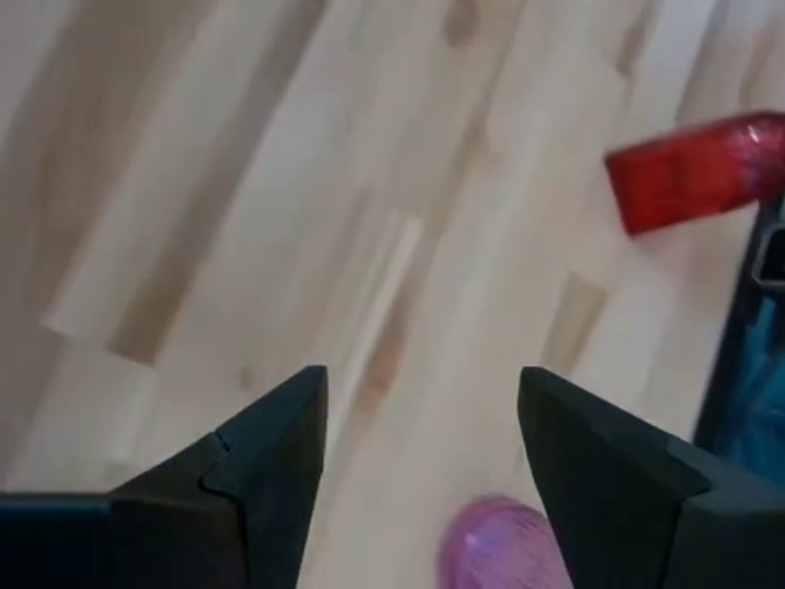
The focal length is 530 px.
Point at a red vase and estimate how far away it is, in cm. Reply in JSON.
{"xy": [694, 174], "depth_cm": 27.4}
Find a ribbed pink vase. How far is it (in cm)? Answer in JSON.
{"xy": [501, 555], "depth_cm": 24.7}
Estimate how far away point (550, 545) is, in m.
0.250
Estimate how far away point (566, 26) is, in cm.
30.6
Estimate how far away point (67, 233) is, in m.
0.209
